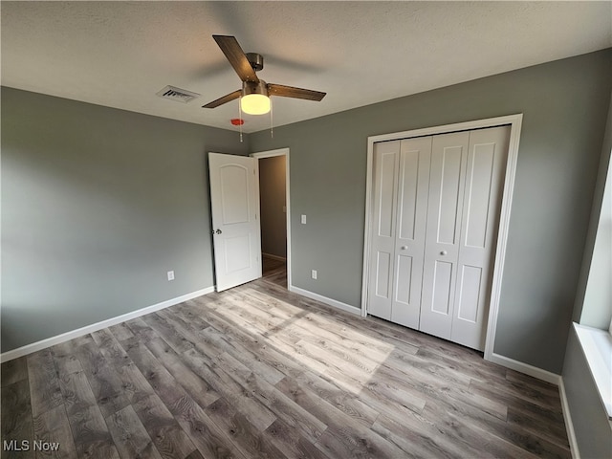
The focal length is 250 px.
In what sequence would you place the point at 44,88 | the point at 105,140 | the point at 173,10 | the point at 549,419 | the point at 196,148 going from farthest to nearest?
the point at 196,148
the point at 105,140
the point at 44,88
the point at 549,419
the point at 173,10

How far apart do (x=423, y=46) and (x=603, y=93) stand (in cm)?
117

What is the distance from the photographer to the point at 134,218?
8.98 feet

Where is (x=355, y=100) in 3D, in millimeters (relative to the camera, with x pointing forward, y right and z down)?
(2402, 482, -1259)

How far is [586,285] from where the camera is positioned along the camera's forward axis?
1.51 m

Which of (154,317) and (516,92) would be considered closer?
(516,92)

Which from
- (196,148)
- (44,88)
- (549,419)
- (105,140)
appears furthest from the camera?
(196,148)

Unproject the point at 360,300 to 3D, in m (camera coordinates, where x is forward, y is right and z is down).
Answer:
(2.88, 0.63, 0.84)

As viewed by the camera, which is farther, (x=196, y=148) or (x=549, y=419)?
(x=196, y=148)

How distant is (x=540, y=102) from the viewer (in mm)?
1709

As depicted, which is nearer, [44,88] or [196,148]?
[44,88]

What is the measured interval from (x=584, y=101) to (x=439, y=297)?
68.3 inches

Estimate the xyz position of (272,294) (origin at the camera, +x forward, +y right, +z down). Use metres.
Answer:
(3.49, -0.48, 0.92)

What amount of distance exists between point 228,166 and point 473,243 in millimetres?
3022

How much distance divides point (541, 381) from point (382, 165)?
2.17 metres

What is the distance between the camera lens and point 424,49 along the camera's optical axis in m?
1.53

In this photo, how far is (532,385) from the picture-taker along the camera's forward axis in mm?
1833

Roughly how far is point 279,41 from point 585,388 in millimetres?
2577

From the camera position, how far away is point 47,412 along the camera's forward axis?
5.35 feet

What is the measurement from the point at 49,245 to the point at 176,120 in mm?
1808

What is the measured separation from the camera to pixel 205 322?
8.94 feet

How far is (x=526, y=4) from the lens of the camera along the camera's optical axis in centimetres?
117

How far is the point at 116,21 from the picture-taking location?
127 cm
